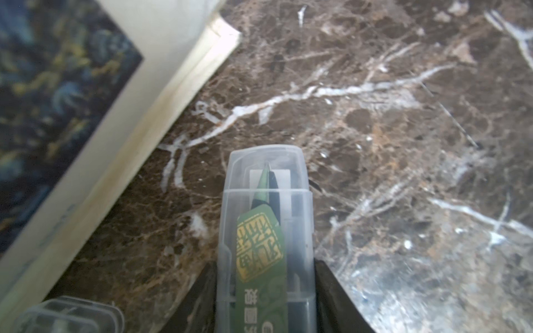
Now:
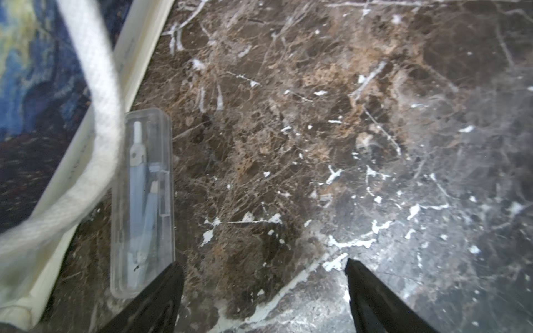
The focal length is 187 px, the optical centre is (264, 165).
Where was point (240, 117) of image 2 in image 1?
out of view
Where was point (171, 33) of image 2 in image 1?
[171, 150]
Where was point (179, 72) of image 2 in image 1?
[164, 226]
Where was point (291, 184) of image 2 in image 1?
out of view
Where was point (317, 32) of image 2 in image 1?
[406, 243]
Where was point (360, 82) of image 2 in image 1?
out of view
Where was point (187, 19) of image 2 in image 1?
[203, 135]
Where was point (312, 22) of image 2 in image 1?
[401, 222]
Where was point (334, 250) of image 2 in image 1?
out of view
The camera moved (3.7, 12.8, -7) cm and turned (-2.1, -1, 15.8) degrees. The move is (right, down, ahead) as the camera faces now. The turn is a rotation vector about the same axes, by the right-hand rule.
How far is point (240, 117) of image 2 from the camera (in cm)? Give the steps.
In image 1: out of view, so can't triangulate
Depth by eye ≈ 16.5 cm
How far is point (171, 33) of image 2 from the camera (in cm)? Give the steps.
In image 1: (171, 150)
Lens distortion: small, but non-square pixels can throw off triangulation
Depth by eye ≈ 18.8 cm
